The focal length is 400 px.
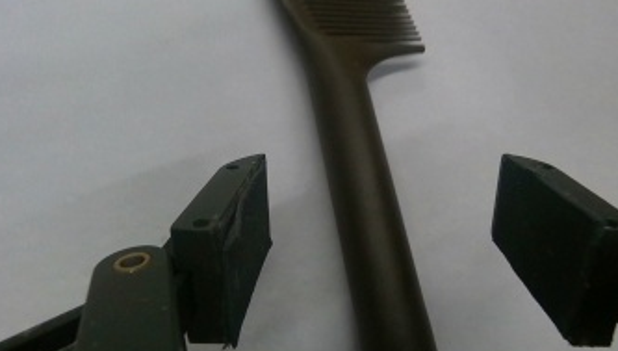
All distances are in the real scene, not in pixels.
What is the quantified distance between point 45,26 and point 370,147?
110 mm

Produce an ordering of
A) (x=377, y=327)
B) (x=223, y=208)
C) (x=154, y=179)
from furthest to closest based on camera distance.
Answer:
1. (x=154, y=179)
2. (x=377, y=327)
3. (x=223, y=208)

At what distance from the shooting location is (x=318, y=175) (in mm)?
130

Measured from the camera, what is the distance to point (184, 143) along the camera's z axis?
12.8cm

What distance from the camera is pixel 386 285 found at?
0.339 feet

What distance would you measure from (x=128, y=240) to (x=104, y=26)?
72mm

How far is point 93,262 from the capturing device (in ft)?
0.371

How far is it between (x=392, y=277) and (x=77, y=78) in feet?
0.368

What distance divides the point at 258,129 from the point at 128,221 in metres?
0.047

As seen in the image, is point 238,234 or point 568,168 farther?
point 568,168

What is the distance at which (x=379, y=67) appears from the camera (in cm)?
14.7

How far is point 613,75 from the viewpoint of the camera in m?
0.161

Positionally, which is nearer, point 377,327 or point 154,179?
point 377,327

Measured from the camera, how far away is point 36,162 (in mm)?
120

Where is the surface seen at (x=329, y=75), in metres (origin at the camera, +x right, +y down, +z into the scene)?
(0.007, -0.032, 0.130)

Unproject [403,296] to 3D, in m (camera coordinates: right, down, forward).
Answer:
(0.025, 0.031, 0.102)

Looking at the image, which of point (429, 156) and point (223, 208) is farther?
point (429, 156)

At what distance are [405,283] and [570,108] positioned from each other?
0.108 metres

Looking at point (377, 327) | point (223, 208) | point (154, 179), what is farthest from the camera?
point (154, 179)

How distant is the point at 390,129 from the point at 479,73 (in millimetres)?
47

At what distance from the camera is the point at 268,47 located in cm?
14.4

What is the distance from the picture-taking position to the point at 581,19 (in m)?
0.170

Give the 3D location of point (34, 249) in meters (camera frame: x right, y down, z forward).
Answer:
(-0.073, 0.020, 0.112)
